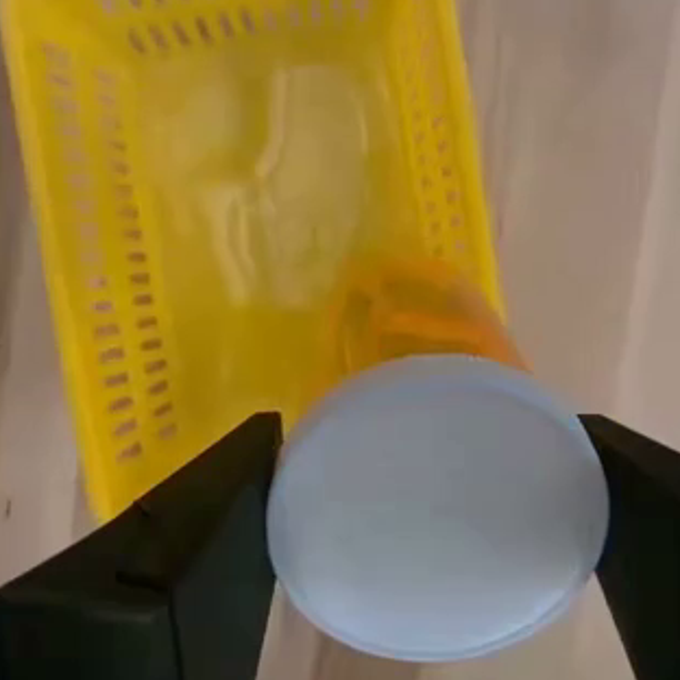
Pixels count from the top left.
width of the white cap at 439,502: 3.8 centimeters
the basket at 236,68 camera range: 22.4 centimeters
